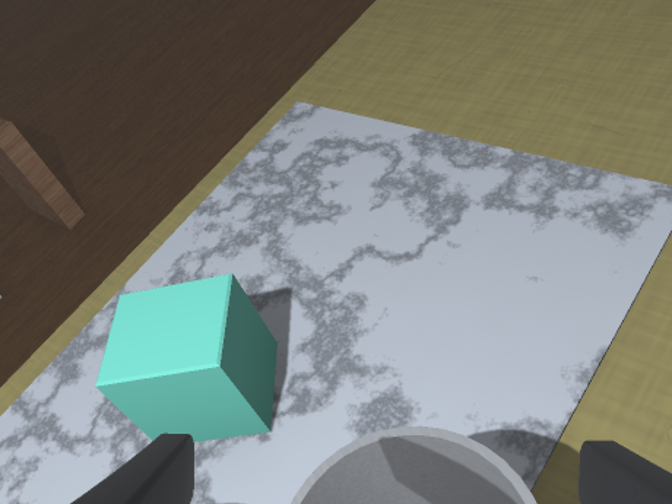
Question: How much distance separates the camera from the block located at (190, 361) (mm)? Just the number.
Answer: 298

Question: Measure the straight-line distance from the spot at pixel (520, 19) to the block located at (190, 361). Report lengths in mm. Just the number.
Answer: 347

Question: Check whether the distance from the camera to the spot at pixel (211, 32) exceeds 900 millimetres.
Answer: yes

